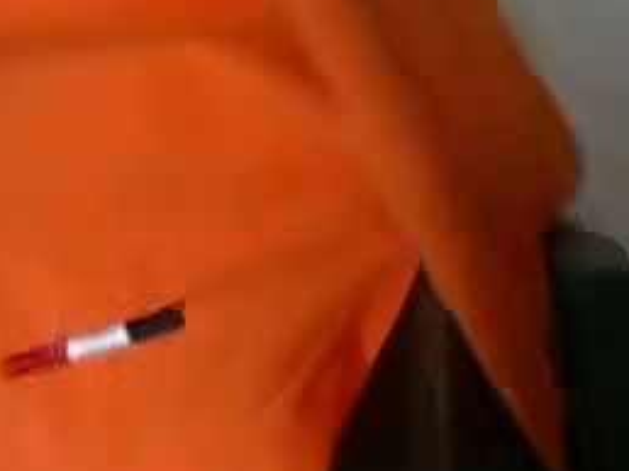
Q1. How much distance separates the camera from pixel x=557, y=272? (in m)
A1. Its depth is about 0.077 meters.

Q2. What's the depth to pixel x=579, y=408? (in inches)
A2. 2.6 inches, roughly.

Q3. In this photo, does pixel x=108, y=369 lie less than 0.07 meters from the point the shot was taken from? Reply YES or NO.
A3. NO

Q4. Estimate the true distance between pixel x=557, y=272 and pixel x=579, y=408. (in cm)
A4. Just about 1.4 centimeters.

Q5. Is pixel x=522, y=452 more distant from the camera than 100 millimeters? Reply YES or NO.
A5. NO

